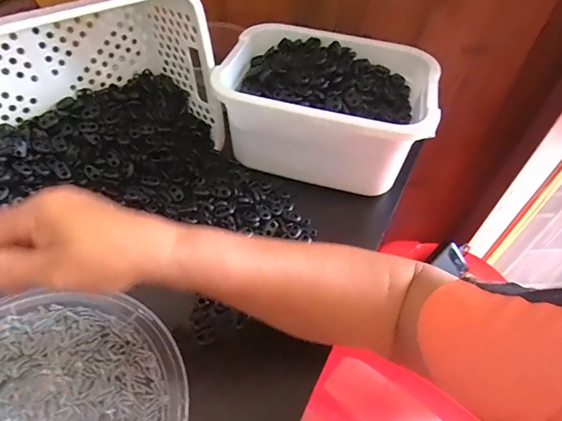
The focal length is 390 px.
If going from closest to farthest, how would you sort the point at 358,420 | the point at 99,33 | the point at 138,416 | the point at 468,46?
the point at 138,416 < the point at 99,33 < the point at 468,46 < the point at 358,420

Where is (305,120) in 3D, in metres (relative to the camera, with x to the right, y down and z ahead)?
(0.026, -0.094, 0.406)

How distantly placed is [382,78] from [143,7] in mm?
312

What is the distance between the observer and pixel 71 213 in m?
0.245

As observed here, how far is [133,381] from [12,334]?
0.390ft

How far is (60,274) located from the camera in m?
0.240

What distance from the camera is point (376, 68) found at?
1.674 feet

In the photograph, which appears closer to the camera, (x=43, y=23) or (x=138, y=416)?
(x=138, y=416)

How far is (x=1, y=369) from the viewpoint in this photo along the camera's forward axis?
325 mm

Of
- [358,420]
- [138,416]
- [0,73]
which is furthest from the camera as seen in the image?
[358,420]

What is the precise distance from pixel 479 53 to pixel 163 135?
63.8 centimetres

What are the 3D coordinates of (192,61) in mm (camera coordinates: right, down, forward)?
(-108, -183, 474)

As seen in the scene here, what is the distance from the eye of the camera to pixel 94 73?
0.475m

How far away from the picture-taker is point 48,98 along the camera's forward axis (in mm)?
455

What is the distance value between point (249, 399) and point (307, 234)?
239 millimetres

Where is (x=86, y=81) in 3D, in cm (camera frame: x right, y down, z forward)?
(-23.8, -15.8, 47.3)

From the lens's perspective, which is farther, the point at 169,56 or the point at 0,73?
the point at 169,56

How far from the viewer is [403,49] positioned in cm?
50.3

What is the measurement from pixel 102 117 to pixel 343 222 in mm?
327

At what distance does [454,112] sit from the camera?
103.6cm

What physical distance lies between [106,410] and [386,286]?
246mm

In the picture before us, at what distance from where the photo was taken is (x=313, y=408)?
2.965ft

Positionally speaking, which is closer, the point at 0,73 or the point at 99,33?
the point at 0,73
